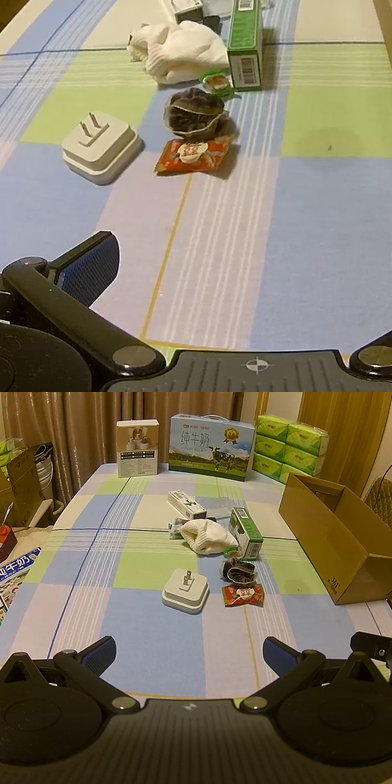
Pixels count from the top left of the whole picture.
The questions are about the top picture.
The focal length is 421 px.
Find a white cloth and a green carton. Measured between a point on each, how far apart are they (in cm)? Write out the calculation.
White cloth: at (182, 53), depth: about 42.9 cm
Green carton: at (245, 40), depth: about 40.6 cm
Offset in the image plane: about 6.7 cm
Depth offset = 42.9 - 40.6 = 2.3 cm
Distance = sqrt(offset in the image plane^2 + depth offset^2) = sqrt(6.7^2 + 2.3^2) = 7.1 cm
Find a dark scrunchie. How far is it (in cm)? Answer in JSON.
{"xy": [197, 111], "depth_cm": 36.0}
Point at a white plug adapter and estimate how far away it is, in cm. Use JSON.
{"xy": [101, 149], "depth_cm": 35.8}
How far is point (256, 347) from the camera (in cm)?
25.4
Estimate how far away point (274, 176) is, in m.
0.354
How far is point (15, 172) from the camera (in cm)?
38.7
